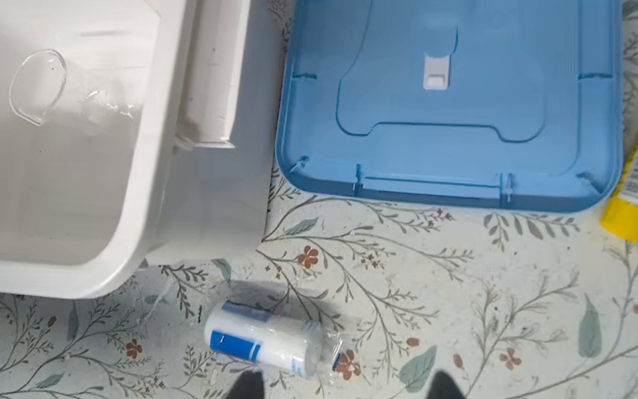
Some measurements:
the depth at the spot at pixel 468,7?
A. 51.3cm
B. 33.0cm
B
